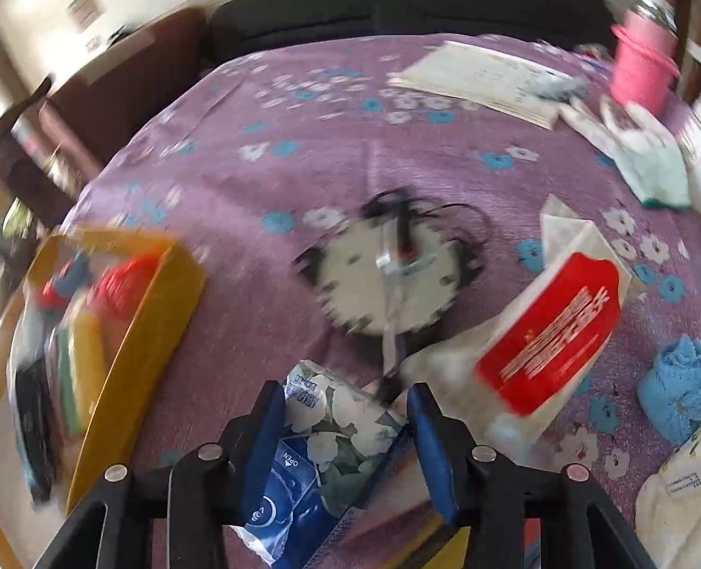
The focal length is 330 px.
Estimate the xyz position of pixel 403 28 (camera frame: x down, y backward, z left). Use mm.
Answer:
(-980, -955, -204)

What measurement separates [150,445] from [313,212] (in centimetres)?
18.6

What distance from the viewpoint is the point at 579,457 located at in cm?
11.3

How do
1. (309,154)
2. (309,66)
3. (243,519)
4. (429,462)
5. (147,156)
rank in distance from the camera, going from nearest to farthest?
(243,519)
(429,462)
(309,154)
(147,156)
(309,66)

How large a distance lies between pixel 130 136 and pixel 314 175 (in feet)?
4.34

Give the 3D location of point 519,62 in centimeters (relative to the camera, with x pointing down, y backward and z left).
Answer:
(-30.1, -32.2, -22.5)

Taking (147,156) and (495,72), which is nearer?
(495,72)

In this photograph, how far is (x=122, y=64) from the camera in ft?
2.89

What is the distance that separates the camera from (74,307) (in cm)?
19.3

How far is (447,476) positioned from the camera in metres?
0.07

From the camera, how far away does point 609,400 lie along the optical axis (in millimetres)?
123

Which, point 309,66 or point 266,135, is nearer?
point 266,135

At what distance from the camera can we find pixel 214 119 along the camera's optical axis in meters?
0.36

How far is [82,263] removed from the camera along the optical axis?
8.40 inches

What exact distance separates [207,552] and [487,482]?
62 mm

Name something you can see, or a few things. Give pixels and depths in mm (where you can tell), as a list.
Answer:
- clock (386, 282): 124 mm
- pink cup (643, 61)
- blue cloth (685, 390)

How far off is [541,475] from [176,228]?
0.927 ft

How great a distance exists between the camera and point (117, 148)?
1.01m
